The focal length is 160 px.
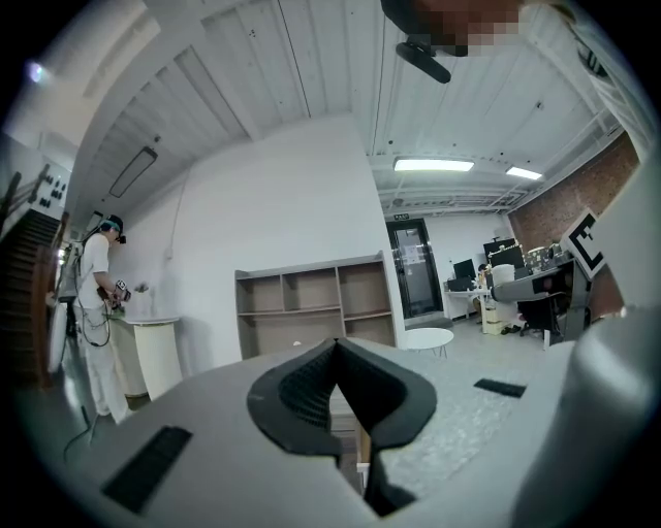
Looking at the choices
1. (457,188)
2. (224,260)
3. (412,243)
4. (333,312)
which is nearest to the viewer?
(333,312)

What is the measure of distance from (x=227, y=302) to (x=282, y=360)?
3.914 feet

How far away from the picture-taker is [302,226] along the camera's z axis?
1.034 m

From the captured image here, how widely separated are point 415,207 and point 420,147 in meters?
1.858

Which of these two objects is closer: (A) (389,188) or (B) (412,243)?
(A) (389,188)

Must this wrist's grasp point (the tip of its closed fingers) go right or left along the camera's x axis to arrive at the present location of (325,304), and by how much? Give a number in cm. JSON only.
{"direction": "left", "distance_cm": 5.3}

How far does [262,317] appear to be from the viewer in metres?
0.937

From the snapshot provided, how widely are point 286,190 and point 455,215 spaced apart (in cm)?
460.7

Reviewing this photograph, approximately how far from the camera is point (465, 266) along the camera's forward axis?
8.713 ft

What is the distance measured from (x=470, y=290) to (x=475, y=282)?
20.0cm

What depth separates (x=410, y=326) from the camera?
321.7cm

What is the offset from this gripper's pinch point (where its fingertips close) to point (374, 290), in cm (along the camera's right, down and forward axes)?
(23.7, 11.1, 79.4)

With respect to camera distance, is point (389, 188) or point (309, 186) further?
point (389, 188)

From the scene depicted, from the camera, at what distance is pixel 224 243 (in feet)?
3.533

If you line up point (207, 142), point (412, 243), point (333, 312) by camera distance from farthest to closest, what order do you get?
point (412, 243) > point (207, 142) > point (333, 312)

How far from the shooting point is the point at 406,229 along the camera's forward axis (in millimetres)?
3781

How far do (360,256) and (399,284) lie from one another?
299.8cm

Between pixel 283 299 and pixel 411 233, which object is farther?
pixel 411 233

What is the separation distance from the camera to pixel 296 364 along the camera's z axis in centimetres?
7.3

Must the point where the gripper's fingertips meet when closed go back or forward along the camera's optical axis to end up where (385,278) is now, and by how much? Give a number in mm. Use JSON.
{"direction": "forward", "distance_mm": 685}

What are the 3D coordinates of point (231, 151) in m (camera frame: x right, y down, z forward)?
(-1.110, -1.227, 1.310)

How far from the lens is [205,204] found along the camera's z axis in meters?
1.189

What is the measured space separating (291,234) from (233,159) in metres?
1.172

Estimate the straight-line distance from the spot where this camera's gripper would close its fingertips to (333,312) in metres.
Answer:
0.832

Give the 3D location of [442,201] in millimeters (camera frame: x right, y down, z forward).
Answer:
(2767, -1558, 3337)

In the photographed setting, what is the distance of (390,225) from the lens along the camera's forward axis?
384.6cm

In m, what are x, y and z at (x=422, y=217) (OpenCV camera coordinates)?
(2.384, -1.222, 3.737)
